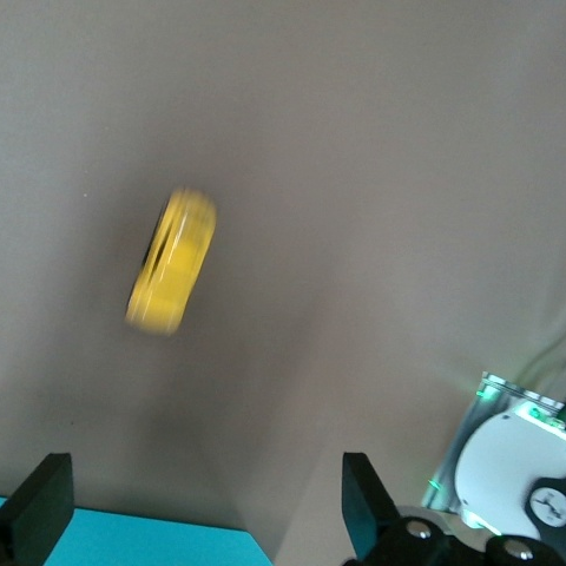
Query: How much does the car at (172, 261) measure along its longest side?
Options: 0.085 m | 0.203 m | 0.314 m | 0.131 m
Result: 0.131 m
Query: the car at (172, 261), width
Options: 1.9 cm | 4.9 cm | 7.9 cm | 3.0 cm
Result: 4.9 cm
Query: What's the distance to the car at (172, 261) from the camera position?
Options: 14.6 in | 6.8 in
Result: 14.6 in
